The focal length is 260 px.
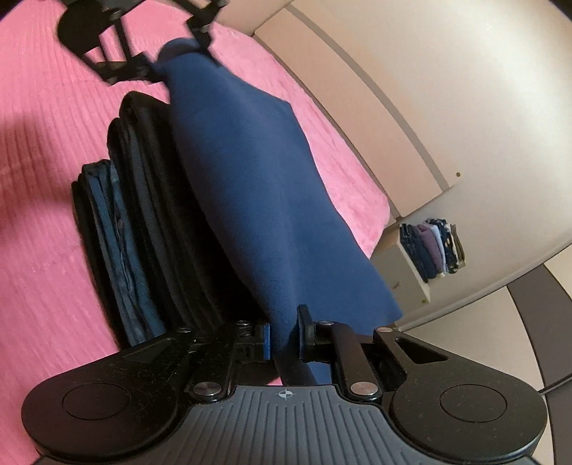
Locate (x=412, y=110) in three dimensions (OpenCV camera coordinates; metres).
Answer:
(0.777, -0.785, 1.294)

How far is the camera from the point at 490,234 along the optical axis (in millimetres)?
1326

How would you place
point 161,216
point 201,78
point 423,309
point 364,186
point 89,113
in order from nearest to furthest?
1. point 201,78
2. point 161,216
3. point 89,113
4. point 364,186
5. point 423,309

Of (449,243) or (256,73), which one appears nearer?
(256,73)

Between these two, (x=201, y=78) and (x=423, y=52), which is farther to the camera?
(x=423, y=52)

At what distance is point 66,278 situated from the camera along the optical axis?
230mm

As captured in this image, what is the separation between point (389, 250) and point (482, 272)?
0.816m

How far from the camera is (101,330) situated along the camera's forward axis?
9.27 inches

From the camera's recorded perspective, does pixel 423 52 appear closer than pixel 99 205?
No

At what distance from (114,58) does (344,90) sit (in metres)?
1.354

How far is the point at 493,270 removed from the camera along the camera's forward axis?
4.546 feet

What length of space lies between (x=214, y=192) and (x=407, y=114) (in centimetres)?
159.7

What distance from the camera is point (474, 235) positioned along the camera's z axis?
4.527ft

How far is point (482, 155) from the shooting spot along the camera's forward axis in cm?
118.8

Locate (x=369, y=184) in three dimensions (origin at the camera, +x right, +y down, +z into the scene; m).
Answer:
(0.476, -0.316, 1.377)

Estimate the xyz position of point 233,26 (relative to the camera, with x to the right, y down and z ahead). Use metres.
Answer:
(-0.324, -1.409, 1.267)

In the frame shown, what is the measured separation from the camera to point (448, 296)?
5.247 feet

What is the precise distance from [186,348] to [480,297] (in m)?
2.020

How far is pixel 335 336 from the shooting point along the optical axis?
8.4 cm

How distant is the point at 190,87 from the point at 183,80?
0.012m

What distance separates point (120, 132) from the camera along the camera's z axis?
196mm

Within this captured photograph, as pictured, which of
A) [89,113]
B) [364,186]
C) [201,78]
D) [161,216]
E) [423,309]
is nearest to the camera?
[201,78]

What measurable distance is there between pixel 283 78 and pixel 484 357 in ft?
6.290
